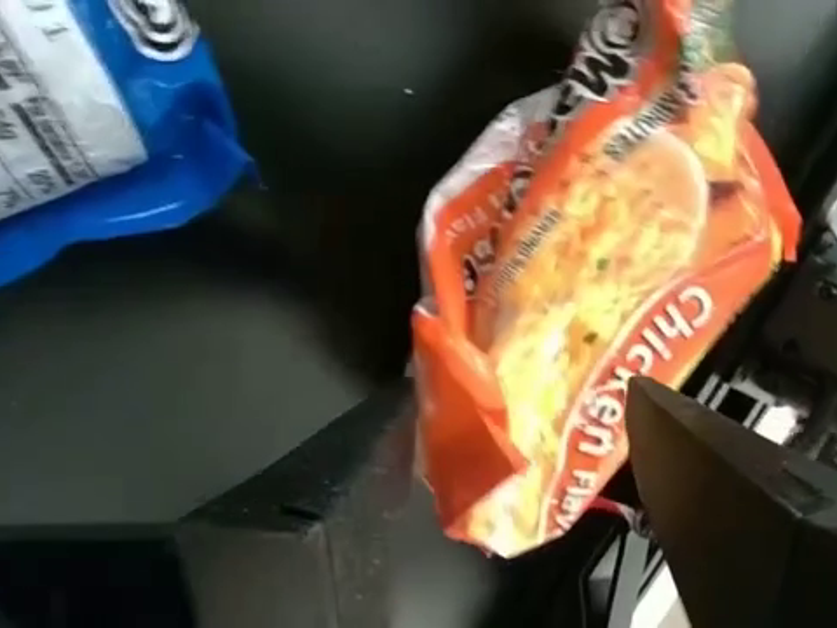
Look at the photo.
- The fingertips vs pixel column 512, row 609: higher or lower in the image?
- Higher
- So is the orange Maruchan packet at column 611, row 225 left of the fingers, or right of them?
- Right
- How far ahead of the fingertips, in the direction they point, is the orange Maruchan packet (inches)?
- Approximately 0.6 in
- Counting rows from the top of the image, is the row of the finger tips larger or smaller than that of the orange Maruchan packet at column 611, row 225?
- Larger
